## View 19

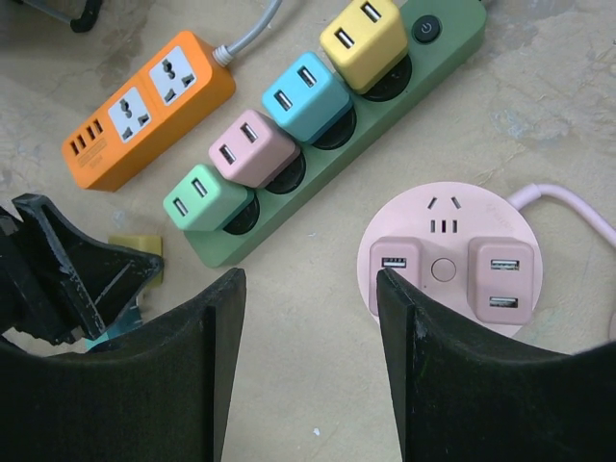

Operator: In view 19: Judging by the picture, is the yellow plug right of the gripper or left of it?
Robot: left
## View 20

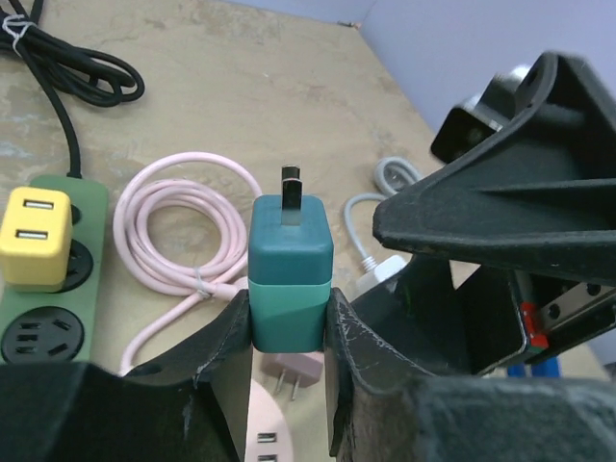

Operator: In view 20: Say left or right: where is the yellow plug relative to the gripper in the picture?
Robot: left
